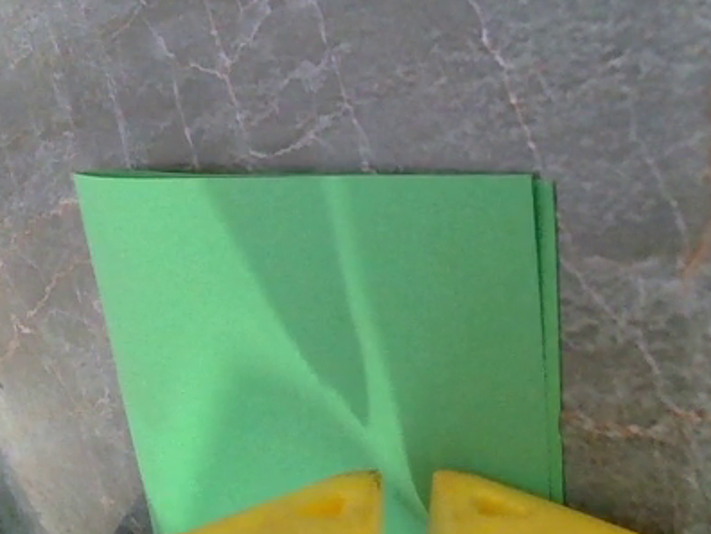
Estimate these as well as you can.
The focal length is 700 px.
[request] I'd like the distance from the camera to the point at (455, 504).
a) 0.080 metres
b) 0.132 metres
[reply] a) 0.080 metres
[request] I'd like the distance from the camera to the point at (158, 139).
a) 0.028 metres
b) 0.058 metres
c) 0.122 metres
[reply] c) 0.122 metres
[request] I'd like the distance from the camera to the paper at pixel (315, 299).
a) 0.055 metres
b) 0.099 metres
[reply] b) 0.099 metres
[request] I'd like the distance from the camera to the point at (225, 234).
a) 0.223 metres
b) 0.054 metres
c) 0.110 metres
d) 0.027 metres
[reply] c) 0.110 metres
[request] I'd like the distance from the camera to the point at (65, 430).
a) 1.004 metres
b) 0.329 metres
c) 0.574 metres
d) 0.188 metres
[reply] d) 0.188 metres
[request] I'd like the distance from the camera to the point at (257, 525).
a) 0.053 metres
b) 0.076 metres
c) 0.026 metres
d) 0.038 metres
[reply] b) 0.076 metres
